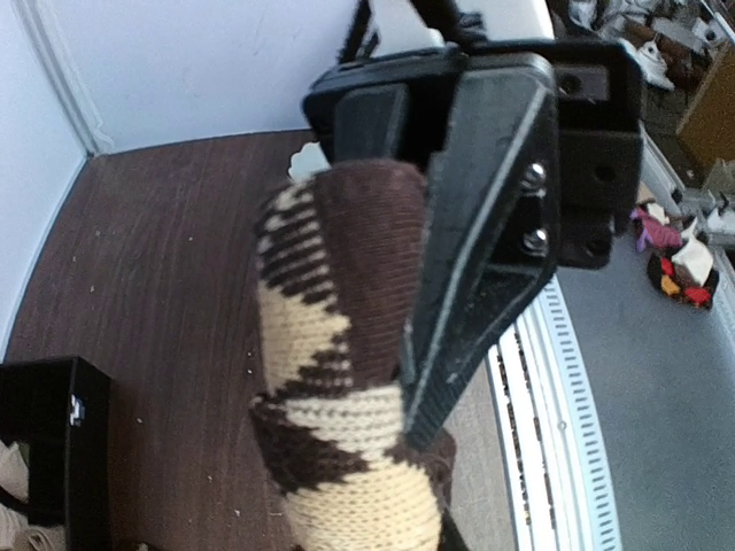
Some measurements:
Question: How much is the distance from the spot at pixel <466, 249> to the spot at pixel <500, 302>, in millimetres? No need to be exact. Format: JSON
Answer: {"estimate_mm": 29}

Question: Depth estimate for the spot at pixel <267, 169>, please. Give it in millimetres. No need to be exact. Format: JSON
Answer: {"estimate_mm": 597}

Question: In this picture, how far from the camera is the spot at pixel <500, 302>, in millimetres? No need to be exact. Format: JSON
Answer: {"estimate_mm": 90}

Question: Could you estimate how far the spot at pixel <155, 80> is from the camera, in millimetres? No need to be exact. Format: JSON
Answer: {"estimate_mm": 590}

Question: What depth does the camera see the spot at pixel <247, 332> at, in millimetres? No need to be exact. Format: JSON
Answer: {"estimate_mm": 446}

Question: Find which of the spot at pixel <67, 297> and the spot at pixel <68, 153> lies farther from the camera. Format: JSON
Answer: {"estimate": "spot at pixel <68, 153>"}

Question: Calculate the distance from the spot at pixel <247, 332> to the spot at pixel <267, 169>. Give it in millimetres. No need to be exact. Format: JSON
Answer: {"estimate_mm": 291}

